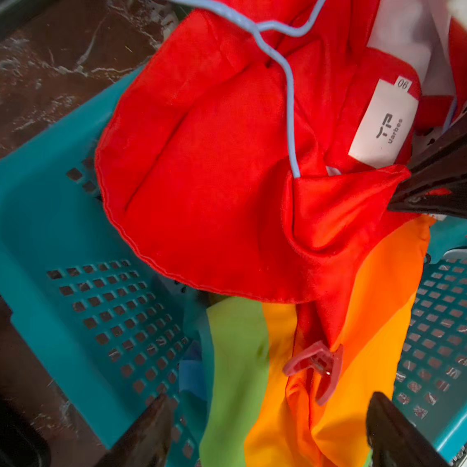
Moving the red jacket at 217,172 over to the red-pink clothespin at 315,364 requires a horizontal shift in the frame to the right.
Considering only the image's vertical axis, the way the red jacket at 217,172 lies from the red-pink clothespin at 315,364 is up.
